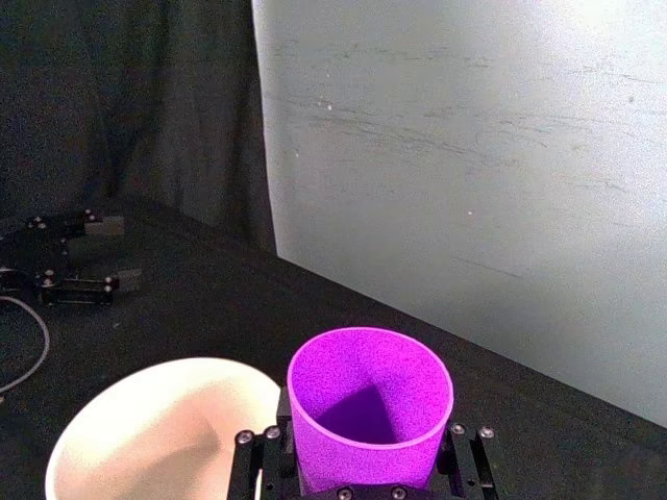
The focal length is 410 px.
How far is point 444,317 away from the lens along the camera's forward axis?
82.6 centimetres

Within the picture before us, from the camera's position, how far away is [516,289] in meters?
0.71

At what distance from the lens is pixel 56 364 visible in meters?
0.40

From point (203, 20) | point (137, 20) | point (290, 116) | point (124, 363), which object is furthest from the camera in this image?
point (290, 116)

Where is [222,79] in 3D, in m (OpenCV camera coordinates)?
(-0.226, -0.351, 0.838)

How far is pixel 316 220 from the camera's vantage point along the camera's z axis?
95.2 centimetres

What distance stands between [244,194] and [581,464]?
0.76m

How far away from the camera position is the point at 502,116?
0.63m

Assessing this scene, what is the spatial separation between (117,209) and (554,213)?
30.06 inches

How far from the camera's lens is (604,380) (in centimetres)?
67.1

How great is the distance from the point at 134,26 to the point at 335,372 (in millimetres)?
834

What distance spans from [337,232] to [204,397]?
64.7 centimetres

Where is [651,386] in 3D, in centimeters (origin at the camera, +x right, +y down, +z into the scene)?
(49.5, 21.2, 63.1)

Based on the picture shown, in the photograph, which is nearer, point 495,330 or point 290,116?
point 495,330

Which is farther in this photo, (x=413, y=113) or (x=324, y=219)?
(x=324, y=219)

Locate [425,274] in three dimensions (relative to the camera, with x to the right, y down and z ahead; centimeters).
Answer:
(18.5, 4.7, 81.8)

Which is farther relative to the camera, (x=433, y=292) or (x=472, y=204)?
(x=433, y=292)

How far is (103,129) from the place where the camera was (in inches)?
31.21

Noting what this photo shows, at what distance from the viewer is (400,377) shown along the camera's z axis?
5.94 inches

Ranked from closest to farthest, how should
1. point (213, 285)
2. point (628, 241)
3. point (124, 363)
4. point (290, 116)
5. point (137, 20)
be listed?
point (124, 363) < point (213, 285) < point (628, 241) < point (137, 20) < point (290, 116)

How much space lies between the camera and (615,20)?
1.695 feet

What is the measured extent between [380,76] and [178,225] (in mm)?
445

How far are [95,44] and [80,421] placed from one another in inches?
28.53
